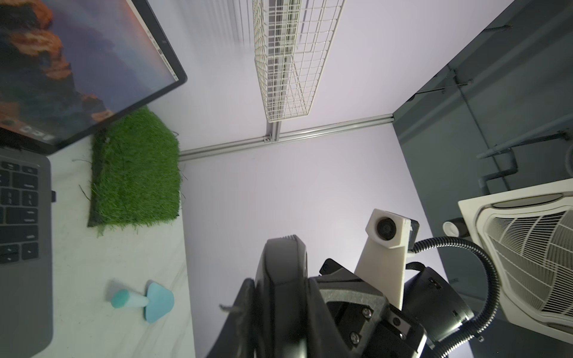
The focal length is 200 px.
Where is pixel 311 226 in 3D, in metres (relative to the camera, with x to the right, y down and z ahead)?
(0.116, 0.185, 0.802)

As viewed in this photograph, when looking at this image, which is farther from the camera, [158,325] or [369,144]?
[369,144]

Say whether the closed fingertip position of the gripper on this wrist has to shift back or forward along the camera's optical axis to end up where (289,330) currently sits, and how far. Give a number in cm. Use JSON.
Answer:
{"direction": "back", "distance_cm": 3.0}

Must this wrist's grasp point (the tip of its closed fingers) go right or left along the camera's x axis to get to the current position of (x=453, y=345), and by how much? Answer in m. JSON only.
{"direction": "right", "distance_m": 0.183}

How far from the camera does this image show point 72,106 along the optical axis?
0.231 metres

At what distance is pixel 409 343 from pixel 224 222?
2.292ft

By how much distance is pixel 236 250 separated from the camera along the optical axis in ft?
2.501

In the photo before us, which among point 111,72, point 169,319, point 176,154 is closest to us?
point 111,72

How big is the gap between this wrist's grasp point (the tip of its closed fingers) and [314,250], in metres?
0.733

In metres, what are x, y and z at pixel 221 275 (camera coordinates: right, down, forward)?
(-0.221, 0.340, 0.737)

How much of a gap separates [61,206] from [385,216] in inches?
16.58

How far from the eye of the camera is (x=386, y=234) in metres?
0.205

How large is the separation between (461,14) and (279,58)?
44.8 centimetres

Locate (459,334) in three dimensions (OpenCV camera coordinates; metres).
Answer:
(0.191, 0.160, 0.216)

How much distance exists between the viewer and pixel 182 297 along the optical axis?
59.0 centimetres

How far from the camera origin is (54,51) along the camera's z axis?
18.0 centimetres

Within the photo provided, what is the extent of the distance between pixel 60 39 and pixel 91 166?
0.234m

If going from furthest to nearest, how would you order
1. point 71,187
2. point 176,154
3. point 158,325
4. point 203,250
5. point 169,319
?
point 203,250 > point 176,154 > point 169,319 > point 158,325 > point 71,187

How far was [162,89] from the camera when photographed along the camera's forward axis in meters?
0.284

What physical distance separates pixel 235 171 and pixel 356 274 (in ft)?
2.228

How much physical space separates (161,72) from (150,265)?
405 millimetres

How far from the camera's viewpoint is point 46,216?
0.248m

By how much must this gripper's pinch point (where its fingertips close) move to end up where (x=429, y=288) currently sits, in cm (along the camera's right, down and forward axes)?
(16.7, 6.9, 13.3)

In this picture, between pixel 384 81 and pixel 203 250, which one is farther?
pixel 203 250

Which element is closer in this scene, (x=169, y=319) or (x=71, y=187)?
(x=71, y=187)

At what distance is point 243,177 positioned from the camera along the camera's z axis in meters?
0.825

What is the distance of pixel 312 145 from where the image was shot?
2.864 feet
